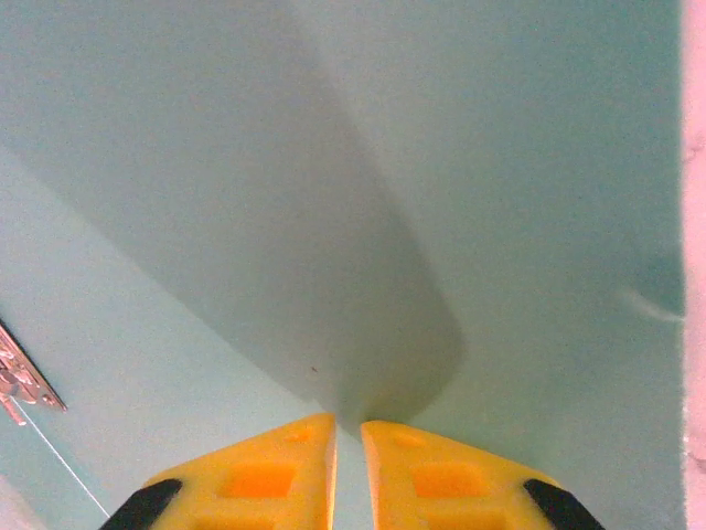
From where the picture was taken, point x=324, y=322 is about 8.0 centimetres away.
From the viewpoint of this photo, point x=280, y=295 is 8.1 centimetres away.
The depth gap between point x=642, y=389 and the farther point x=239, y=411 is 5.4 centimetres.
The camera sees point x=157, y=269 at a depth of 9.6 centimetres.
The estimated depth of point x=265, y=470 from the camera is 7.1 centimetres.
Measured from the camera, point x=375, y=361 is 8.0 centimetres away.
